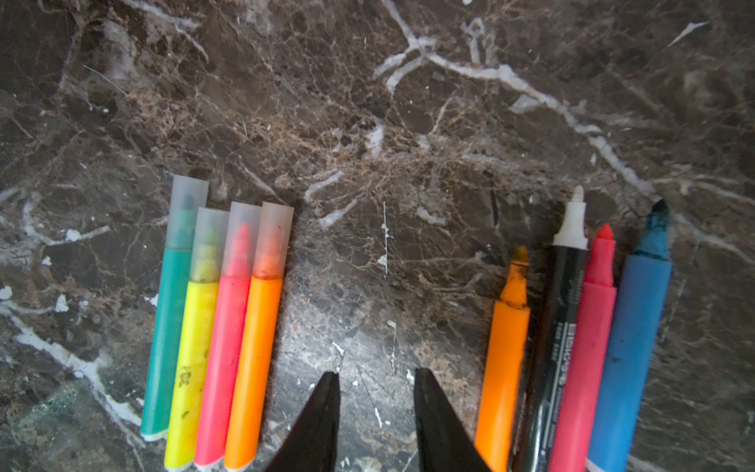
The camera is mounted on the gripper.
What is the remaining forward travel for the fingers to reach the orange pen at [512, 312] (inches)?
Approx. 1.3 inches
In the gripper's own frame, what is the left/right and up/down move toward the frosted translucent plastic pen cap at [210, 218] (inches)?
3.4 inches left / 1.4 inches up
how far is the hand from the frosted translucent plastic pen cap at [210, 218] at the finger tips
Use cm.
Approx. 11.0 centimetres
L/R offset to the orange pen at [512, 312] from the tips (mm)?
62 millimetres right
